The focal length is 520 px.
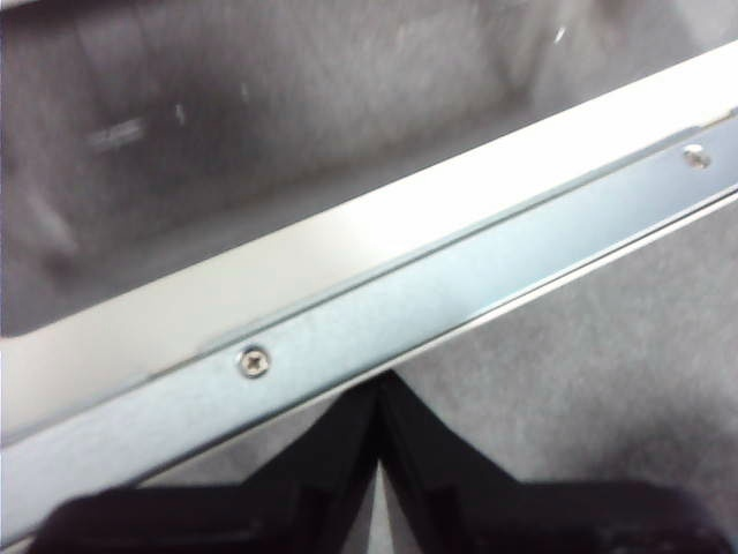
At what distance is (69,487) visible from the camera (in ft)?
0.341

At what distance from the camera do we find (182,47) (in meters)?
0.198

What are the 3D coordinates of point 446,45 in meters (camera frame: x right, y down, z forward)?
(0.028, -0.095, 0.214)

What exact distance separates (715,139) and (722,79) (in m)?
0.039

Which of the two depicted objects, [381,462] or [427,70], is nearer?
[381,462]

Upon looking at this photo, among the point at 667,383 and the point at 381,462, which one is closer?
the point at 381,462

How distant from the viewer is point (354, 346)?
0.116m

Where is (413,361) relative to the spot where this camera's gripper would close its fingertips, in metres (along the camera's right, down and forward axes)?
(0.012, 0.001, 0.068)

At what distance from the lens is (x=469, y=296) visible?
12.2 centimetres

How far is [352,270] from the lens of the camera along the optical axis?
13.7cm

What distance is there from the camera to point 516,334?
19.9cm

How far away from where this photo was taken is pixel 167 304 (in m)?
0.133

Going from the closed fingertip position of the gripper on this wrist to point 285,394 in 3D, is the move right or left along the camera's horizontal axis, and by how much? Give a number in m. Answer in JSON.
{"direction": "left", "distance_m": 0.021}

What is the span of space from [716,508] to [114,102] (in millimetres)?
270

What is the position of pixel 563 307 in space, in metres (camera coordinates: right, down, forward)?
(0.072, 0.012, 0.203)

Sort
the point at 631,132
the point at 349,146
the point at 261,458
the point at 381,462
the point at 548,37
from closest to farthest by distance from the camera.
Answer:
the point at 381,462
the point at 631,132
the point at 261,458
the point at 349,146
the point at 548,37

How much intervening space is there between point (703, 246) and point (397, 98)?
0.139 meters

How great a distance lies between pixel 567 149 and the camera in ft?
0.497

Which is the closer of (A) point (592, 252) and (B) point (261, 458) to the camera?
(A) point (592, 252)

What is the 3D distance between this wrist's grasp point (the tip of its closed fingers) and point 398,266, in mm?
33

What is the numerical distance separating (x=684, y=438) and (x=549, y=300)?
7.3 cm

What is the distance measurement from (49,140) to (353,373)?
14.9cm

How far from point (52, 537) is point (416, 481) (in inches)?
1.85

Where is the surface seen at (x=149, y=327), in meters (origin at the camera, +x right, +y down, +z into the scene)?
(-0.057, 0.012, 0.131)

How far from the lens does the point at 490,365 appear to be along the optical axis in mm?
195

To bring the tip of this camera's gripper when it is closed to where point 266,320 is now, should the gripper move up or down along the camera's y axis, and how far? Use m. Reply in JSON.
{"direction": "up", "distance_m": 0.019}

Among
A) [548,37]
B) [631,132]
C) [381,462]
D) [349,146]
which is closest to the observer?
[381,462]
